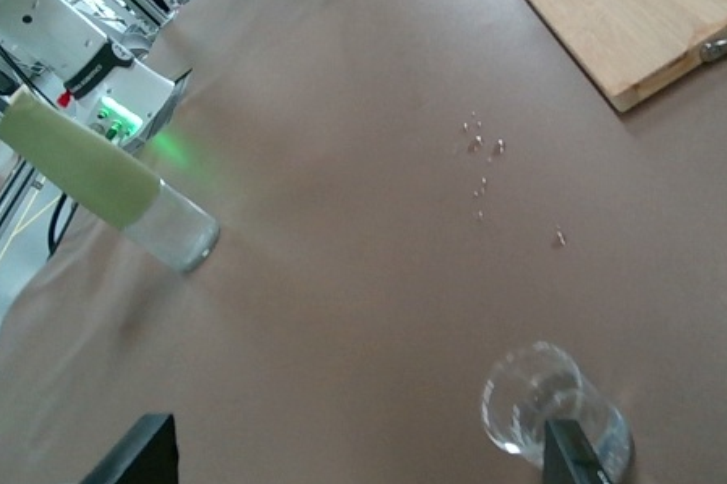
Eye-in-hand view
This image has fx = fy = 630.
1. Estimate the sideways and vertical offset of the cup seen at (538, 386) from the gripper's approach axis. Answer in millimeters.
82 millimeters to the right, then 57 millimeters down
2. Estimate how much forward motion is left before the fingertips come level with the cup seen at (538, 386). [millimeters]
Approximately 163 millimeters
